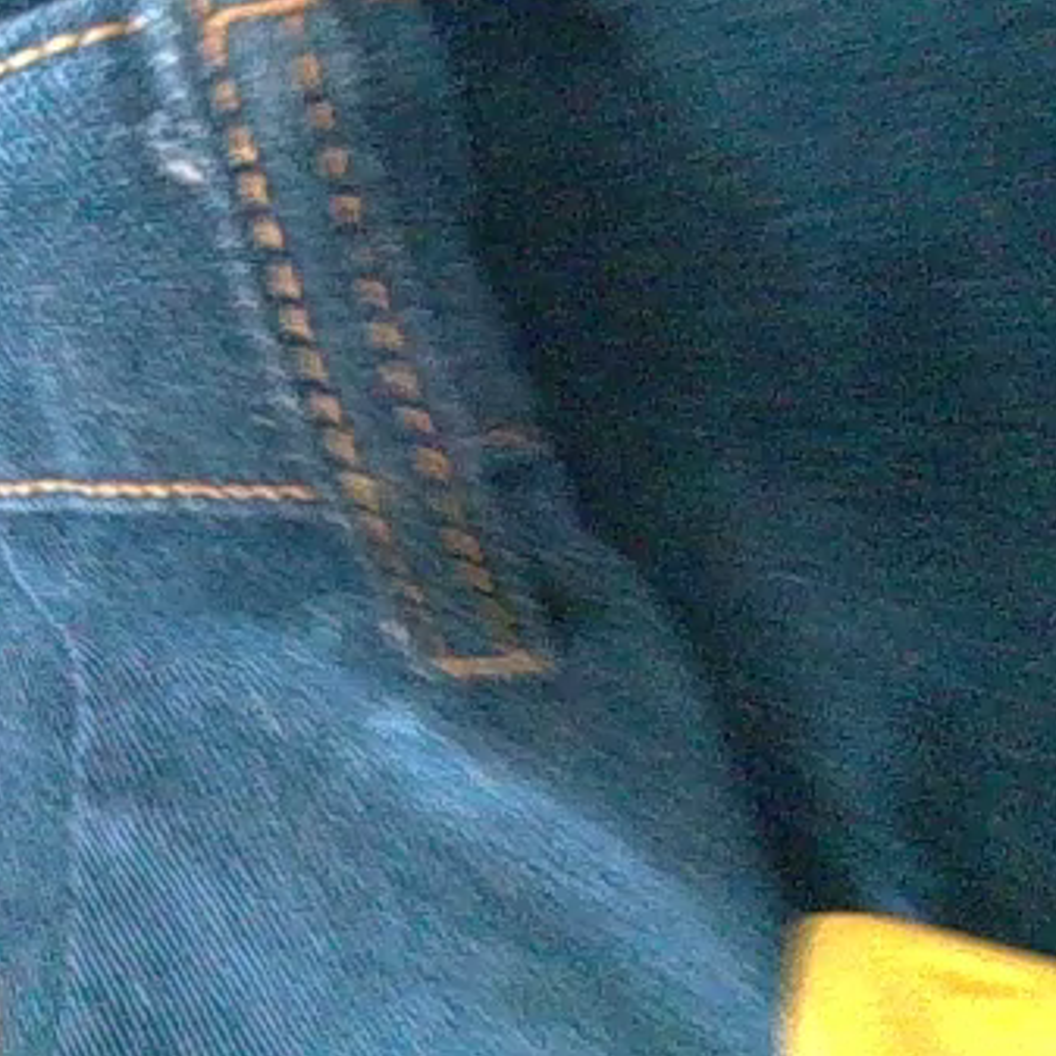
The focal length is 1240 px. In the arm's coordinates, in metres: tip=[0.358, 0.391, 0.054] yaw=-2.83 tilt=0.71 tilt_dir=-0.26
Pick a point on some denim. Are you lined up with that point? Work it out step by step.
Denim: at (1023, 358)
Where the gripper would land if it went straight down: (485, 913)
Gap right in the image ~ 0.037 m
Gap up in the image ~ 0.047 m
Image right, in the arm's axes = (cos(yaw), sin(yaw)) = (cos(-2.83), sin(-2.83)) = (-0.952, -0.307)
Image up, in the arm's axes = (-sin(yaw), cos(yaw)) = (0.307, -0.952)
Move = gap right * image right + gap up * image up = 0.037 * (-0.952, -0.307) + 0.047 * (0.307, -0.952) = (-0.021, -0.056) m
New position = tip + move = (0.358, 0.391) + (-0.021, -0.056) = (0.337, 0.335) m
Length of the move = sqrt((-0.021)**2 + (-0.056)**2) = 0.060 m
Lined up (within 0.02 m)? 0.060 >= 0.02, so no
